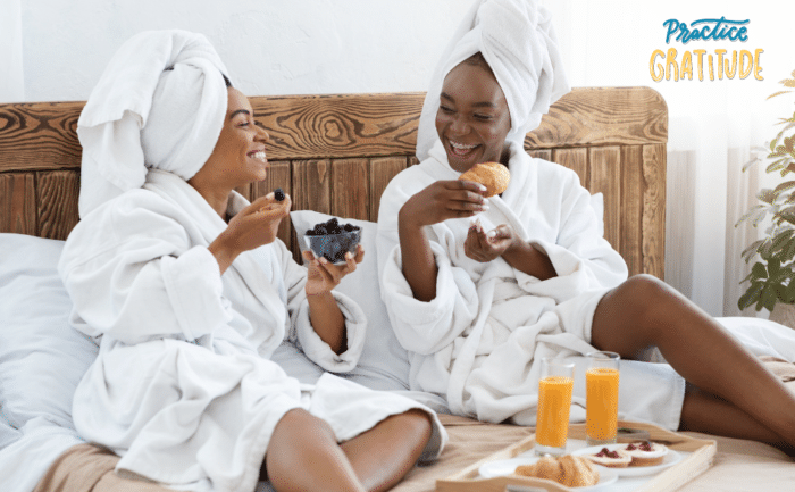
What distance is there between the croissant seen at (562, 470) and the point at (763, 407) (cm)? 44.7 cm.
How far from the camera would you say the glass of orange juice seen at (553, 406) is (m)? 2.023 m.
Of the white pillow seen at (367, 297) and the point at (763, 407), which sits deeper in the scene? The white pillow seen at (367, 297).
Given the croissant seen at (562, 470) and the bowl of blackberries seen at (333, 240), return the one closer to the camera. The croissant.
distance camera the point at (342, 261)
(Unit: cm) 231.1 cm.
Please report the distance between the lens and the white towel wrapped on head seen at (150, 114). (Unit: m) 2.371 m.
